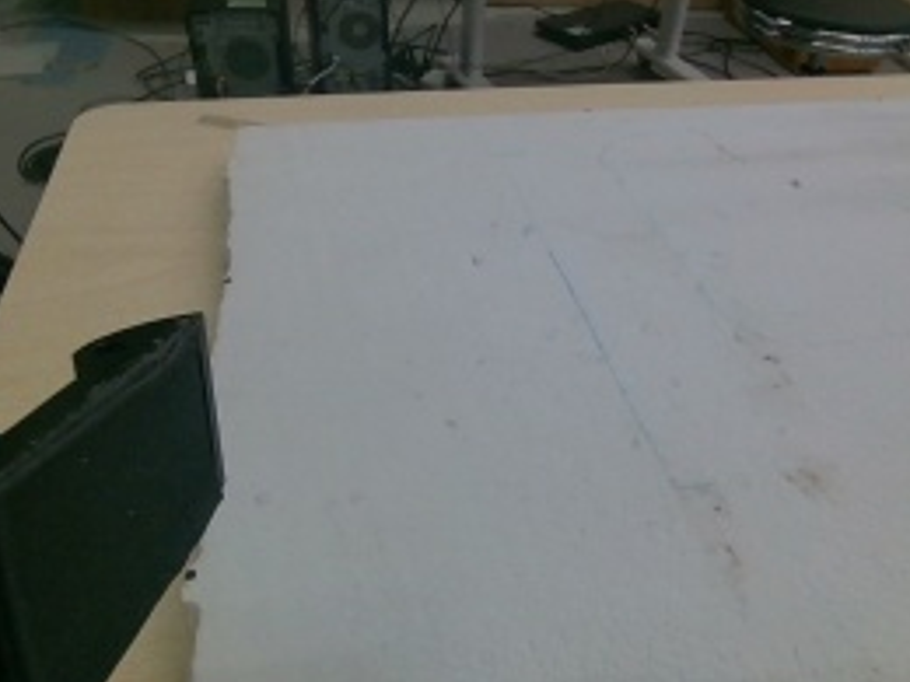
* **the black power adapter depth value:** 86.2 in
